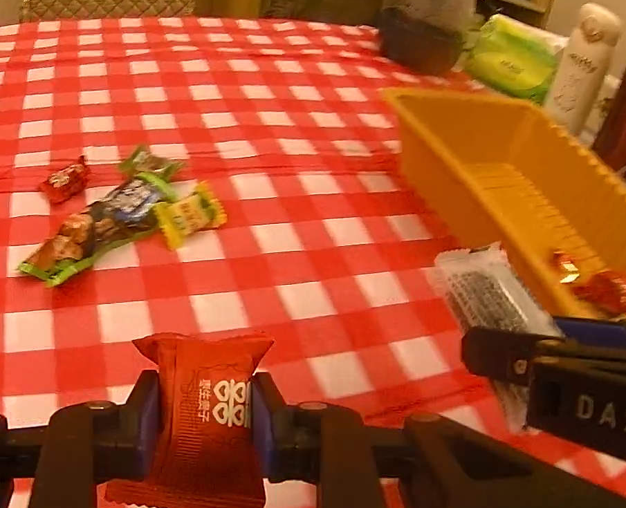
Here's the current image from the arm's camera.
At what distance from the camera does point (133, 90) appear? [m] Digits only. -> 0.458
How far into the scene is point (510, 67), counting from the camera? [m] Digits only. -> 0.689
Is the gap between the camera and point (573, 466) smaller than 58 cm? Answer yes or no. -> Yes
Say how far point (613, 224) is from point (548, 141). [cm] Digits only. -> 11.1
